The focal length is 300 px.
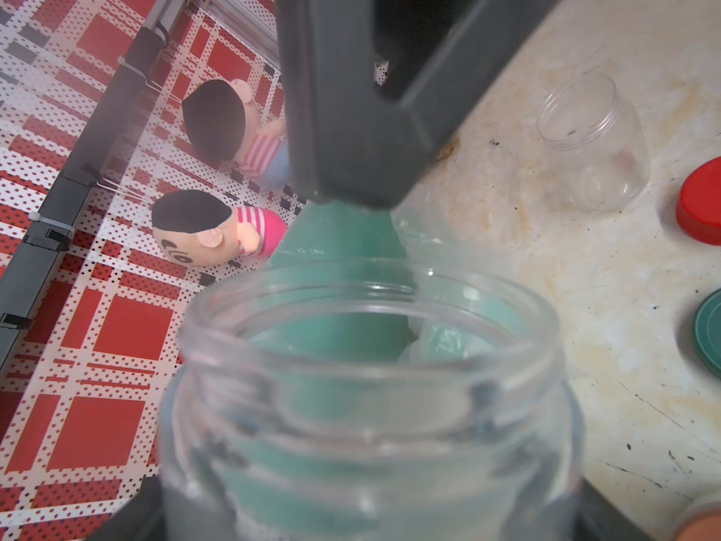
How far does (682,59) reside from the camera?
1.047 feet

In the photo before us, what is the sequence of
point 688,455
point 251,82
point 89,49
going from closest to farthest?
1. point 688,455
2. point 89,49
3. point 251,82

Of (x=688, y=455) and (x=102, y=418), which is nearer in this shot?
(x=688, y=455)

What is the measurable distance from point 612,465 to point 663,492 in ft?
0.111

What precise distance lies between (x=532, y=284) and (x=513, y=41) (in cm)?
37.4

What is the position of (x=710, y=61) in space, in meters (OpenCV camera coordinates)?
(0.358, -0.201, 0.301)

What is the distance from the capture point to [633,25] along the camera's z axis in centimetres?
36.9

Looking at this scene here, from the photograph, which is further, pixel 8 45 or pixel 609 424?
pixel 8 45

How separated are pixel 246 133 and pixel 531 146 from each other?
0.423 meters

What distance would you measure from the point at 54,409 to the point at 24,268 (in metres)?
0.147

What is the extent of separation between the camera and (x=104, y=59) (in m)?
0.445

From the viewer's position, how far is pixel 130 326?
0.406m

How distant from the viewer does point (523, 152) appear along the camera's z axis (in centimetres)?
43.1

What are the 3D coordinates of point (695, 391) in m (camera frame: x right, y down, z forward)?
(0.278, 0.095, 0.247)

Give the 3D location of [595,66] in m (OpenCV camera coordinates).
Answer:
(0.309, -0.251, 0.390)

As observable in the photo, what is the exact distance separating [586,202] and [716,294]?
133 millimetres

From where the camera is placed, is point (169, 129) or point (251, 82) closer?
point (169, 129)

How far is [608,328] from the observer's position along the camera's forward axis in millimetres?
302

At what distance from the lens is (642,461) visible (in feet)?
0.847

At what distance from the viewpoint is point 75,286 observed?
14.79 inches

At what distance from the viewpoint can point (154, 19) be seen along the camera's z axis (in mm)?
472

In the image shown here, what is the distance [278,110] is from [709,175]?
0.667m

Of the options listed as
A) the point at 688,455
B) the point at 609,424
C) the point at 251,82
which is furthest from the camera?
the point at 251,82
